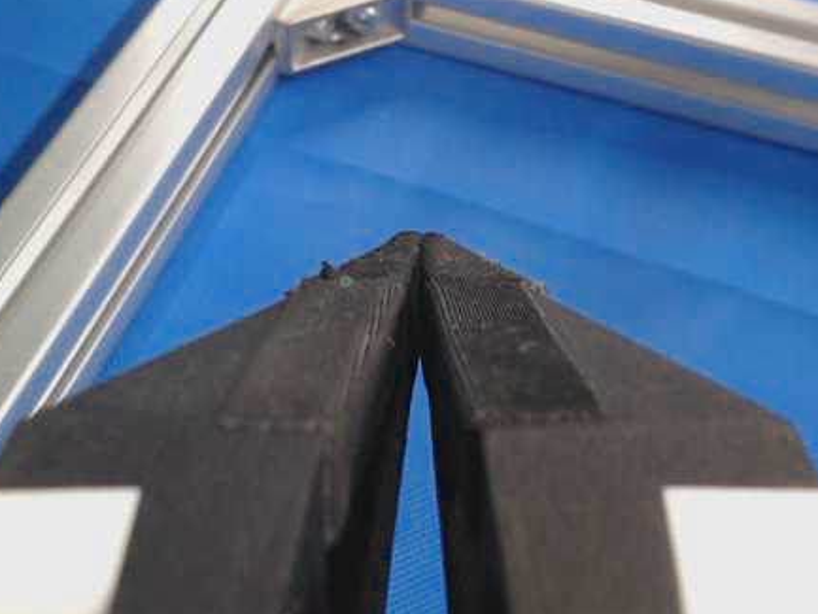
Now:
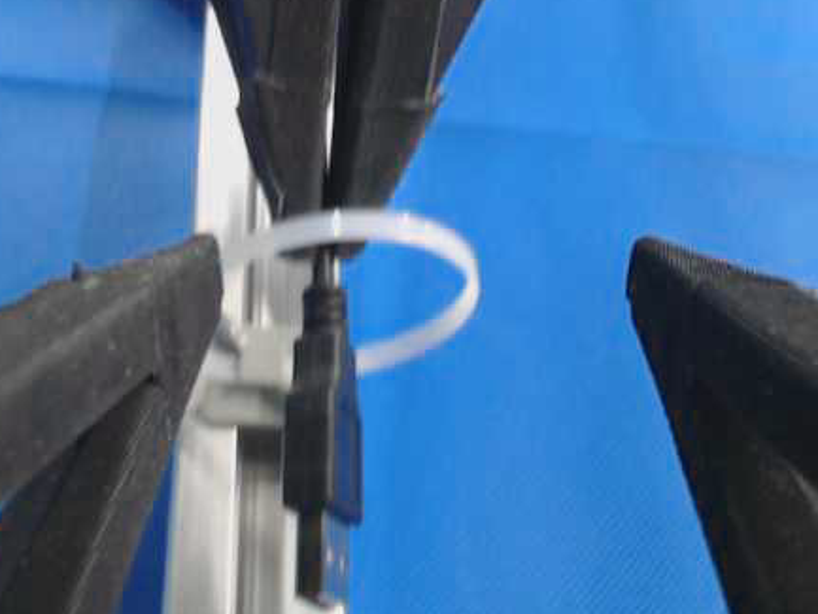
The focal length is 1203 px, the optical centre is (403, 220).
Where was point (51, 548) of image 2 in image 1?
on the gripper
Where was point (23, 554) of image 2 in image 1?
on the gripper
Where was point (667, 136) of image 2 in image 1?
out of view
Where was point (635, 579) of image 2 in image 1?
out of view
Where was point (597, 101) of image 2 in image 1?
out of view
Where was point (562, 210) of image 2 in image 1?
out of view
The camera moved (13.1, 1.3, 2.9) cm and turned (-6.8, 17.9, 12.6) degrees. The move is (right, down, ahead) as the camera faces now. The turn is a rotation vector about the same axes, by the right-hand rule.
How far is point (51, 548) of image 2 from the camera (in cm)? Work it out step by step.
Same point in image 1: it moves with the camera, so can't triangulate
Depth by eye ≈ 11.7 cm
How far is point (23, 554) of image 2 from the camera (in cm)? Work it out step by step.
Same point in image 1: it moves with the camera, so can't triangulate
Depth by eye ≈ 11.6 cm
